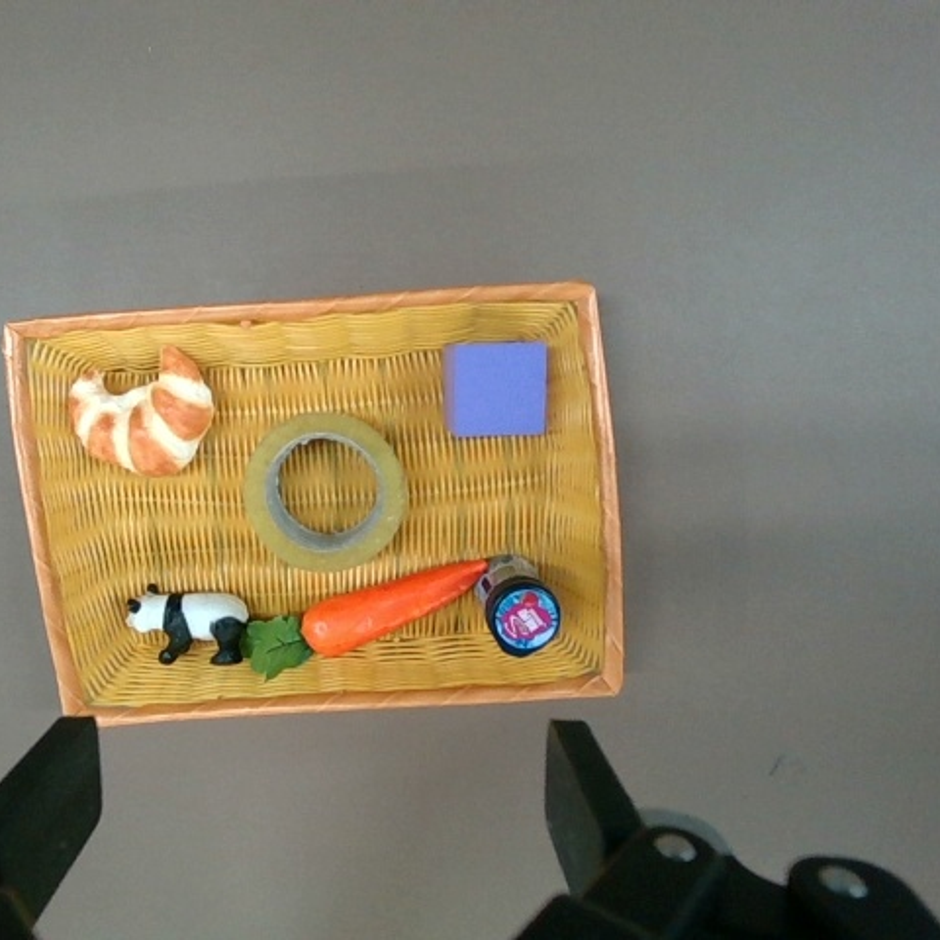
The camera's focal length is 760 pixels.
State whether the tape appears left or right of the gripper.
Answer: left
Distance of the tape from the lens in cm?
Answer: 53.2 cm
